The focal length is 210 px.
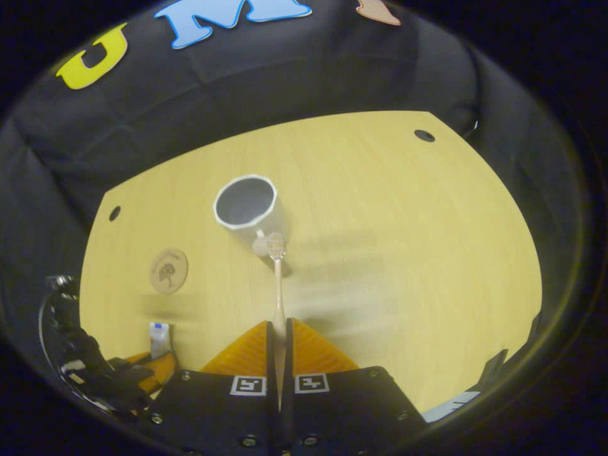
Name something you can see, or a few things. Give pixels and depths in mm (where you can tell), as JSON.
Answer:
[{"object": "toothbrush", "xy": [277, 278]}, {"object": "cup", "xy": [246, 211], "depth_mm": 284}]

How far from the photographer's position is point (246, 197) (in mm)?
277

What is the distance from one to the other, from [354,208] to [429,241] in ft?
0.471

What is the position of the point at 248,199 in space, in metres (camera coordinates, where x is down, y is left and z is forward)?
(-0.047, 0.078, 0.278)

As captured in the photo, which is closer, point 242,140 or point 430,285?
point 430,285

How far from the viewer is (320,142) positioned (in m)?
0.434

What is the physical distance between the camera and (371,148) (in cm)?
40.5

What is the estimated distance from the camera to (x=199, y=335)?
244 millimetres

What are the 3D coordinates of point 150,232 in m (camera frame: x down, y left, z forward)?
(0.010, 0.334, 0.353)

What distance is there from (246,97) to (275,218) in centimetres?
44.0

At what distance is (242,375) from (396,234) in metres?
0.297

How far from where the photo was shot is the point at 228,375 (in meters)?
0.066

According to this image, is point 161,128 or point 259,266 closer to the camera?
point 259,266

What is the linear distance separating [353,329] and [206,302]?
8.86 inches

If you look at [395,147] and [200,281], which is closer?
[200,281]

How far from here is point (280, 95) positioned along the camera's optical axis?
0.437m

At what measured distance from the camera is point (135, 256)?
325mm

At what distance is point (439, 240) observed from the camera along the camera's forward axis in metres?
0.282
